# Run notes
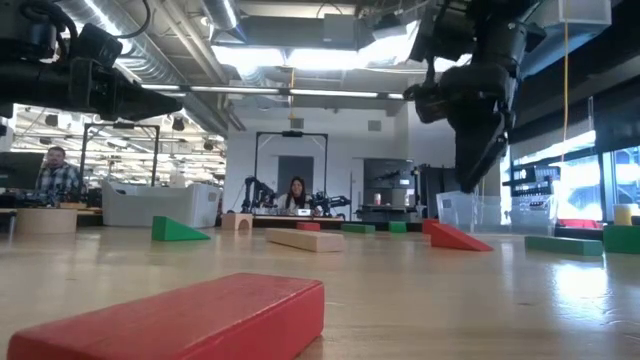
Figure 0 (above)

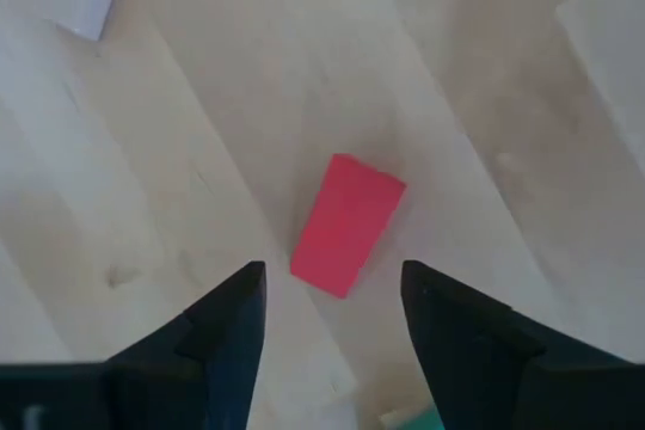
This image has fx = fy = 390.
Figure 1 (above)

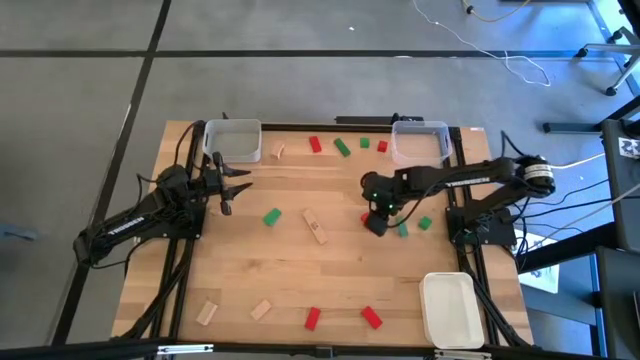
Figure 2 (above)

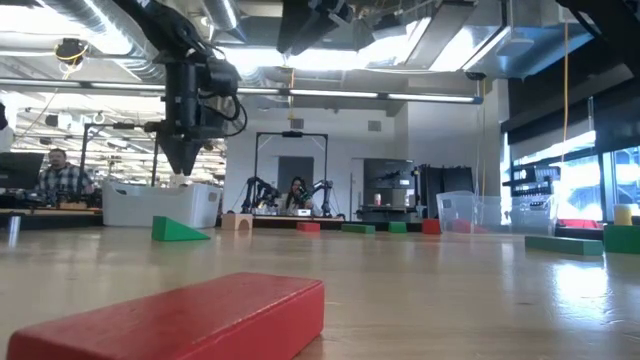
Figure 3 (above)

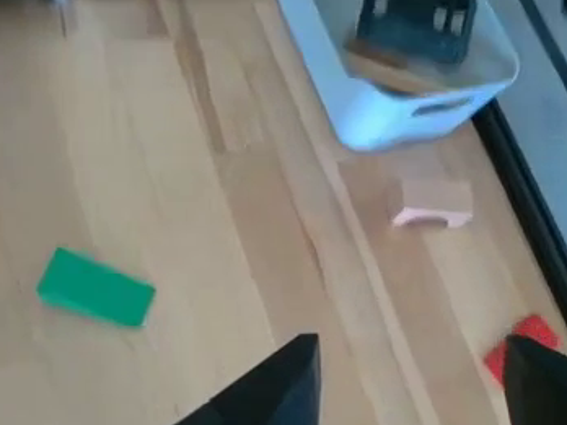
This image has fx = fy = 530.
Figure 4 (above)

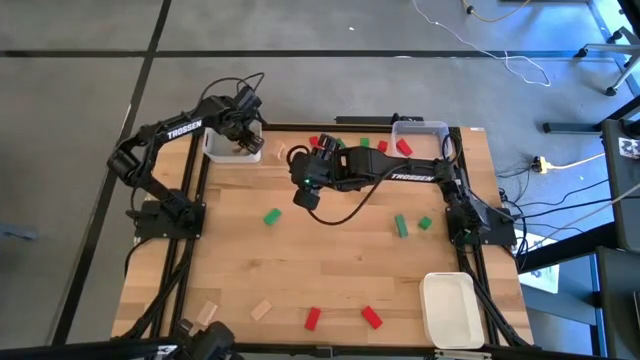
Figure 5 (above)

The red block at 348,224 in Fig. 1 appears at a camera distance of seventeen centimetres.
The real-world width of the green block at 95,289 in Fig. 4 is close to three centimetres.
